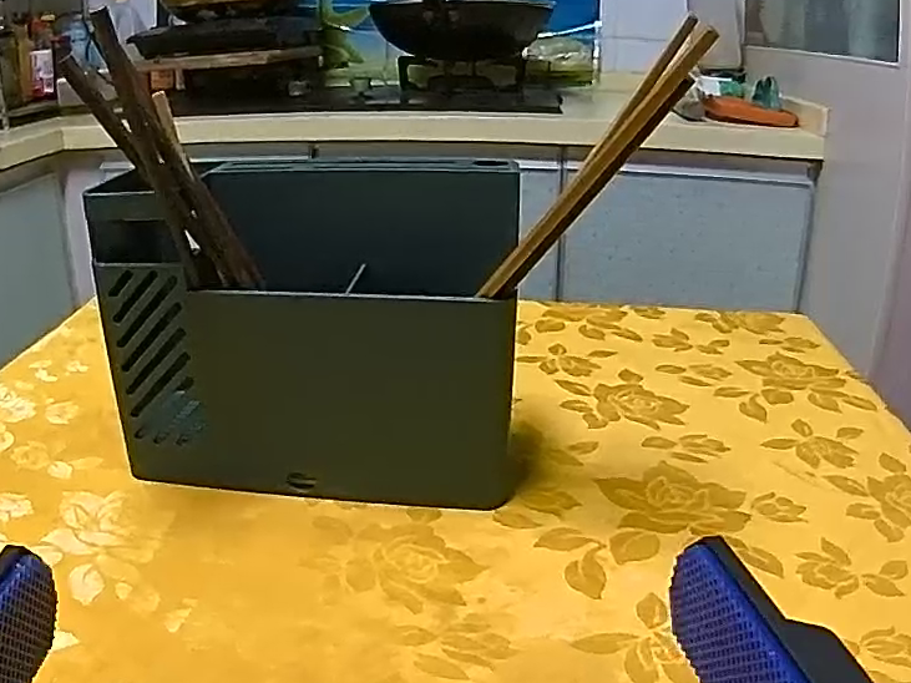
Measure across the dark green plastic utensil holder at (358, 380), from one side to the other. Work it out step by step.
Real span ~ 17.3 cm
Edge pixels: (299, 493), (302, 159)
Span in the image = sqrt((302 - 299)**2 + (493 - 159)**2) = 334 px
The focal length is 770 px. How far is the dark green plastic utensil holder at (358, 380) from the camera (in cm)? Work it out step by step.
Depth = focal length * real span / span in the image = 770 * 17.3 / 334 = 39.9 cm
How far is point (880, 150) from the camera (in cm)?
75.2
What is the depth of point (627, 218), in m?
1.051
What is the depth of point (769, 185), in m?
0.984
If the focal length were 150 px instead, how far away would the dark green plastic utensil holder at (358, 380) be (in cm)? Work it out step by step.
Depth = focal length * real span / span in the image = 150 * 17.3 / 334 = 7.8 cm
